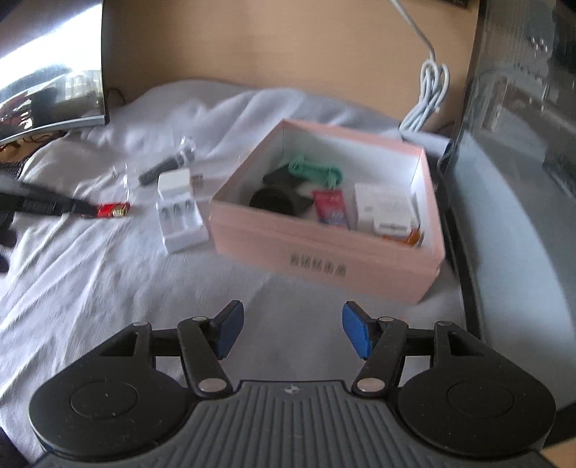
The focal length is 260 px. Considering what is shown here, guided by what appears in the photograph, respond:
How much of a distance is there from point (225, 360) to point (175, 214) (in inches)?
7.25

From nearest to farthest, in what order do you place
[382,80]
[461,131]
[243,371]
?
[243,371], [461,131], [382,80]

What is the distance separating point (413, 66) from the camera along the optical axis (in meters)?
0.305

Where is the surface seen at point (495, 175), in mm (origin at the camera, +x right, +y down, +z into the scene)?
(197, -66, 199)

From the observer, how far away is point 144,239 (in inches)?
10.90

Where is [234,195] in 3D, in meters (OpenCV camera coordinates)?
(-0.054, -0.047, 0.256)

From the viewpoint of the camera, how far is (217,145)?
405 mm

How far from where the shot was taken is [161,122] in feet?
1.254

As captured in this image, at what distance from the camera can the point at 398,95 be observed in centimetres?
34.6

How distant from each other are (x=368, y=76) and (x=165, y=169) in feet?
1.084

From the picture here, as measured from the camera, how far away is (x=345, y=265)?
8.64 inches

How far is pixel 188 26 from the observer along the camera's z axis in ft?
1.080

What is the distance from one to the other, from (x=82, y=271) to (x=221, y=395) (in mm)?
287

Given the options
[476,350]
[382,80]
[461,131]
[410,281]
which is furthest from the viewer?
[382,80]

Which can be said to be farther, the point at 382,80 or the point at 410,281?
the point at 382,80

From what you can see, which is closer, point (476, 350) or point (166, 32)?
point (476, 350)

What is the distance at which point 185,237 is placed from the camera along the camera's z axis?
0.867 ft

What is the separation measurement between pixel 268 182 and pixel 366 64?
240 mm

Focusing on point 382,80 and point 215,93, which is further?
point 215,93

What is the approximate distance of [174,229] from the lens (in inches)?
11.19

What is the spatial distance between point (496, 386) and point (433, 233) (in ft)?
0.622

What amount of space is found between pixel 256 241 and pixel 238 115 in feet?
0.815

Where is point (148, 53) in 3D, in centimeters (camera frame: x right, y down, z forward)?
(-27.6, -37.0, 37.4)
